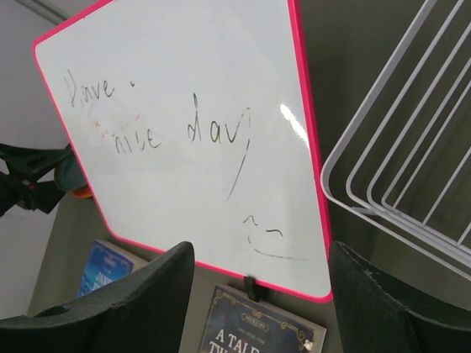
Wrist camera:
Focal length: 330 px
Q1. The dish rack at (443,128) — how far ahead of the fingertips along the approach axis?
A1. It's 0.163 m.

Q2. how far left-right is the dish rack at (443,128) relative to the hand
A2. Should be 0.162 m to the right.

